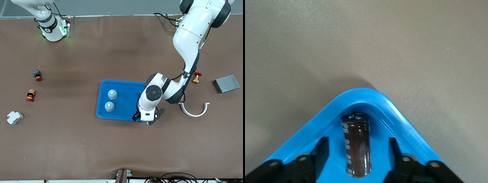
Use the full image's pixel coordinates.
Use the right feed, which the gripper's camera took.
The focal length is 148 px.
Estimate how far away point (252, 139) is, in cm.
16.5
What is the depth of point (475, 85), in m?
0.170
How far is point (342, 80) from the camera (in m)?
0.159
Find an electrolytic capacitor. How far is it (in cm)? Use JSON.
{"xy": [357, 147], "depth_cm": 14.0}
